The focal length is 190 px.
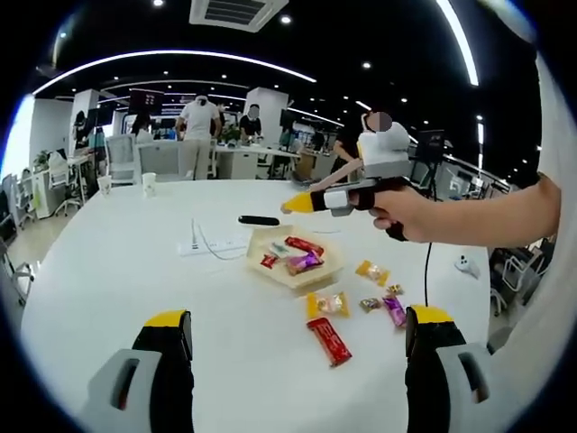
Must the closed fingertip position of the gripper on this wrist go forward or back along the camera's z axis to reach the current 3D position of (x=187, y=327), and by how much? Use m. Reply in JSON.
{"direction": "back", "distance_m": 0.039}

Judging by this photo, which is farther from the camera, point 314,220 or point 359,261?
point 314,220

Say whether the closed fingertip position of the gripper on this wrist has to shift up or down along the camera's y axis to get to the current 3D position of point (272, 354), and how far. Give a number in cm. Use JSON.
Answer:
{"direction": "down", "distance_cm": 12.5}

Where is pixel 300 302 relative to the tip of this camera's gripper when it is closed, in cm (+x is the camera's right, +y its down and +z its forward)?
(1.2, 8.8, 18.4)

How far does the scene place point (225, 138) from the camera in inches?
110.55

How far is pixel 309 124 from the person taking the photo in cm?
555.5

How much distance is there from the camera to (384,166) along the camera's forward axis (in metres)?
0.214

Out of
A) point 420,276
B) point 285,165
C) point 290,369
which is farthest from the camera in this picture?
point 285,165

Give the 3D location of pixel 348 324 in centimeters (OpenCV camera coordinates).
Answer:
(8.9, 16.9, 27.5)

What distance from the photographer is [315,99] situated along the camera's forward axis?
523.6cm

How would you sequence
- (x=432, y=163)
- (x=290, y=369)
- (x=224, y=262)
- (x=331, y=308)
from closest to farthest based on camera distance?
1. (x=290, y=369)
2. (x=331, y=308)
3. (x=224, y=262)
4. (x=432, y=163)

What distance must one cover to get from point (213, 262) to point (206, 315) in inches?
5.19

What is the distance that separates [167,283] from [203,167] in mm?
2177

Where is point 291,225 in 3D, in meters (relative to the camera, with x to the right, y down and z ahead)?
(-0.009, 0.010, 0.505)

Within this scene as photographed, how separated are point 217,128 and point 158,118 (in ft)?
16.099

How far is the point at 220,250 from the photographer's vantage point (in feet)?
1.312

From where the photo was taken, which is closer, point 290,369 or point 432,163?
point 290,369

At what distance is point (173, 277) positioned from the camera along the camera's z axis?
289mm

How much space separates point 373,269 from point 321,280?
0.135 metres

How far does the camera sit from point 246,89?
16.509ft

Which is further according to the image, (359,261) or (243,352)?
(359,261)

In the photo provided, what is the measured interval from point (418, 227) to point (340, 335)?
7.70 inches

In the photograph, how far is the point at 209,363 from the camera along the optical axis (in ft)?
0.563

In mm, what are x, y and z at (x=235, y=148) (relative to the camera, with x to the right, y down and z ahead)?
(-936, -1165, 2761)

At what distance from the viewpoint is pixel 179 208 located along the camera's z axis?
540 millimetres

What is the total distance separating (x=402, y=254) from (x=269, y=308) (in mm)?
457

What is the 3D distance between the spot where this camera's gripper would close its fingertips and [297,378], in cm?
15.5
